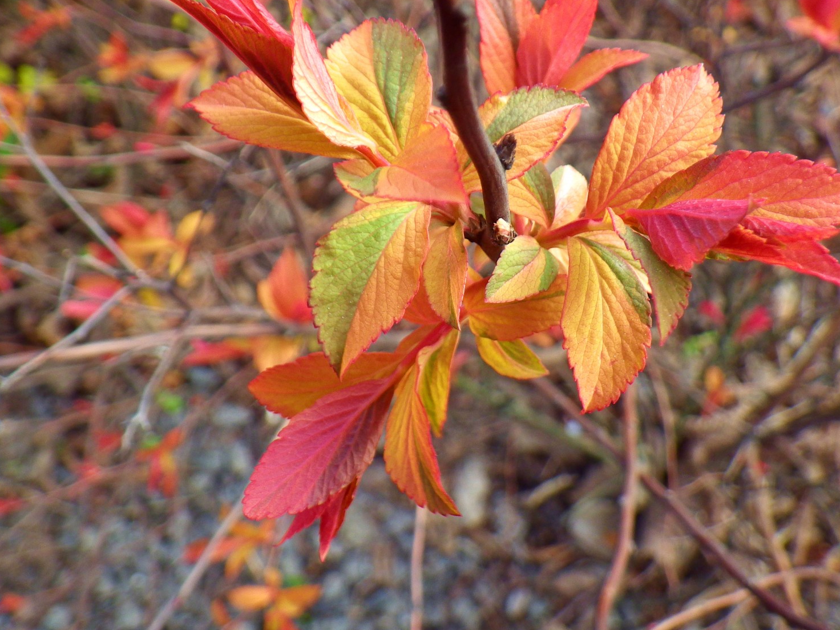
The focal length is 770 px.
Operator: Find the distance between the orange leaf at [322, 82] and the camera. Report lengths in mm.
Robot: 104 millimeters from the camera.
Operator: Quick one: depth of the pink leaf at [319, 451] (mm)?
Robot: 118 millimeters from the camera.
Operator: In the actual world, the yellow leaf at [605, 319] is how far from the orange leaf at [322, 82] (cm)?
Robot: Best guess: 5 centimeters.
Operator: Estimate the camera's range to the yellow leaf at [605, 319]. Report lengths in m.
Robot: That's 0.11 meters.
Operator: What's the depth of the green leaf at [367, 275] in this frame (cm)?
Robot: The camera is 11 centimeters from the green leaf at [367, 275].
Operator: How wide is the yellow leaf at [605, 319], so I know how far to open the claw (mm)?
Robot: 12 millimeters or so.
